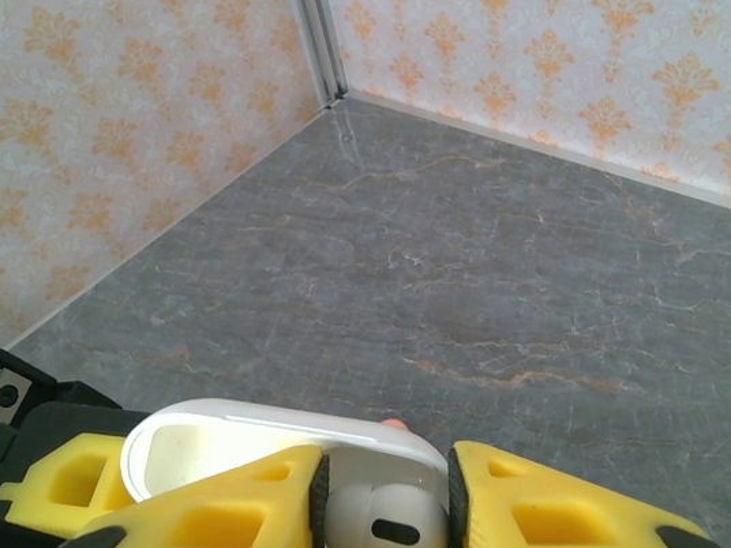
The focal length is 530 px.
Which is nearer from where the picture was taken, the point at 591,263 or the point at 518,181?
the point at 591,263

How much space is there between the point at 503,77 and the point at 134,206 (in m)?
0.495

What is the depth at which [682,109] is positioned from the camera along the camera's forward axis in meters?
0.515

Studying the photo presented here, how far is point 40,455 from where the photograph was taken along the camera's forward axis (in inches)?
4.72

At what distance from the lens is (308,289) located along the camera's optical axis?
543 millimetres

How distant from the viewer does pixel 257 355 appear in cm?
50.0

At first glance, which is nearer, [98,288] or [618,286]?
[618,286]

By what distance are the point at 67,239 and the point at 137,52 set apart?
0.776ft

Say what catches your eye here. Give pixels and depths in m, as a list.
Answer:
- white earbud (379,530): 0.085 m

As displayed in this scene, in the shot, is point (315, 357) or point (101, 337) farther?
point (101, 337)

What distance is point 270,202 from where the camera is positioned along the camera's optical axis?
655mm

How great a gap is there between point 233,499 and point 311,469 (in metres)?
0.013

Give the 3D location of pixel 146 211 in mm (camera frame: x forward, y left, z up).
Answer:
(714, 289, 82)

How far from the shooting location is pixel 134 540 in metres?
0.062

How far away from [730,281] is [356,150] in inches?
17.45

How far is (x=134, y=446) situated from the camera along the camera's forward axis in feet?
0.321

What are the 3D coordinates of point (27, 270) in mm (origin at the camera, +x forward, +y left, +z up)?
(632, 393, 4)

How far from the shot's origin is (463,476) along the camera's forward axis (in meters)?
0.078
